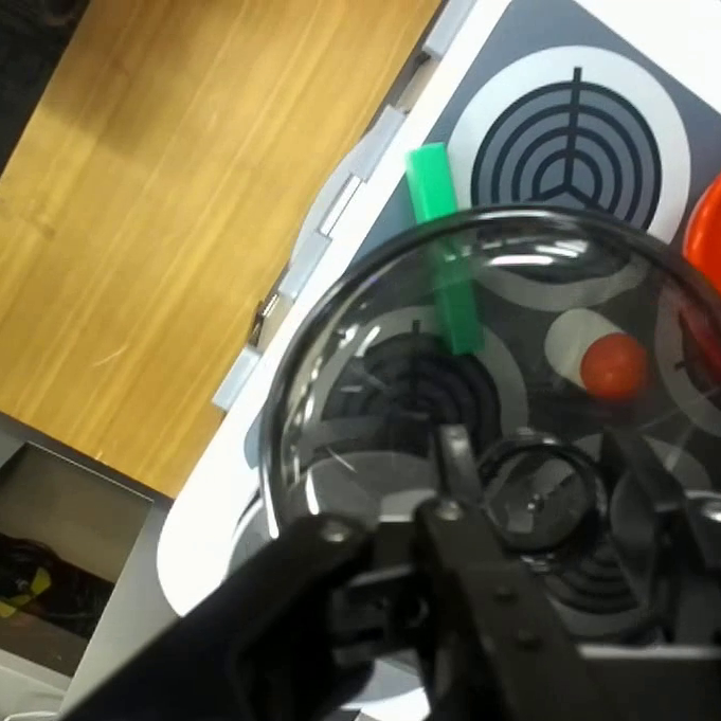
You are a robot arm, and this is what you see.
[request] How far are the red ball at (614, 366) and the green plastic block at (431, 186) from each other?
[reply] 15.9 cm
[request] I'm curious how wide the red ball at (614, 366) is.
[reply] 1.7 cm
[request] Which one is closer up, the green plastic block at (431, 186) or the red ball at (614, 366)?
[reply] the red ball
